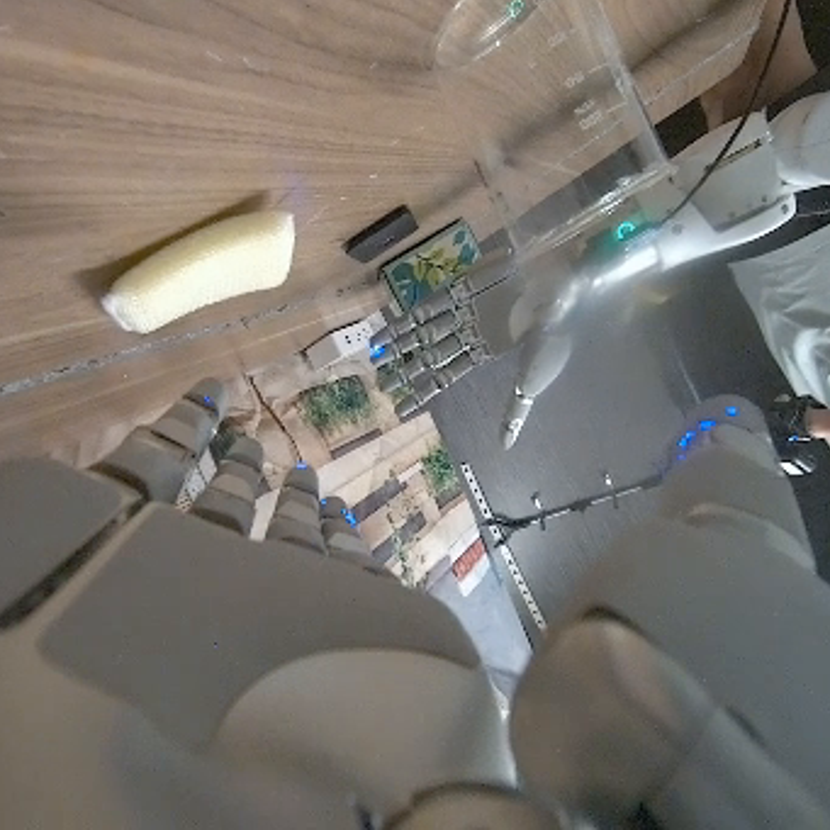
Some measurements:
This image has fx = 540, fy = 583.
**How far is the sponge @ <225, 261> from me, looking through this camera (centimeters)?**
28.3 cm

